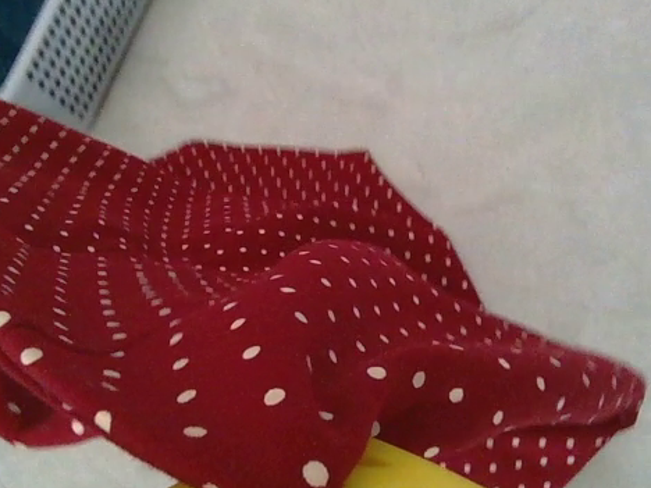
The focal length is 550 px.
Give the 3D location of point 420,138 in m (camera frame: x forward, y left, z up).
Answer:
(0.386, -0.067, 0.074)

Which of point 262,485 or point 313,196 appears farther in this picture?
point 313,196

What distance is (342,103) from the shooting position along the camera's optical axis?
1.386ft

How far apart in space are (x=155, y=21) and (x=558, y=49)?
387 millimetres

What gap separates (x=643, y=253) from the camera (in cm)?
30.5

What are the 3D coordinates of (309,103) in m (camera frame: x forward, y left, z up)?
(0.436, 0.013, 0.111)

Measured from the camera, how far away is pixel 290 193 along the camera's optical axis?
0.403 metres

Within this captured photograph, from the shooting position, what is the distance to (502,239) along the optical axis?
13.36 inches

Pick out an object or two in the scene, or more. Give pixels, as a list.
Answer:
- white mesh basket (99, 20)
- cloth (224, 326)

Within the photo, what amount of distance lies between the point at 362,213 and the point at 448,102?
104 mm

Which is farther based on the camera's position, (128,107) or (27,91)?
(128,107)

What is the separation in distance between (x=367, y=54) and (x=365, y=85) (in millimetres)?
28

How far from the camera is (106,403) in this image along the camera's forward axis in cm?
7.3

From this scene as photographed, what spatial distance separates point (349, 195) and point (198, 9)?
28.2cm

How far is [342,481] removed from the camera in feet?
0.232

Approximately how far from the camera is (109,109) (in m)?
0.535

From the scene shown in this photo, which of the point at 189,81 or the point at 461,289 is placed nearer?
the point at 461,289

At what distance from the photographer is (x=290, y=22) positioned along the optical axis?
1.558 ft
